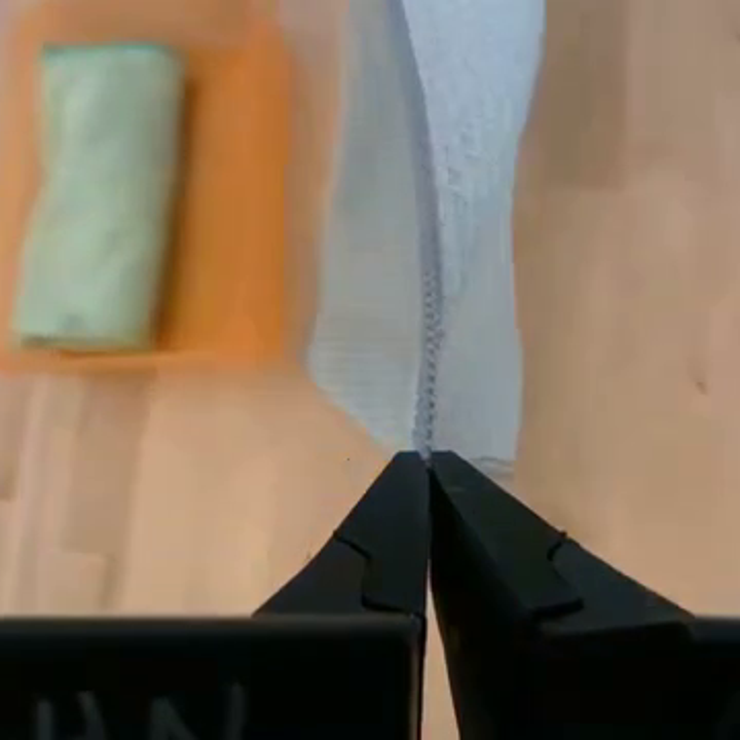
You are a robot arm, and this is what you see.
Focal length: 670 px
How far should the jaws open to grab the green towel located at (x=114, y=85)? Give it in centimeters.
Approx. 8.7 centimeters.
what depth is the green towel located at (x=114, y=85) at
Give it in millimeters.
Approx. 437 millimeters.
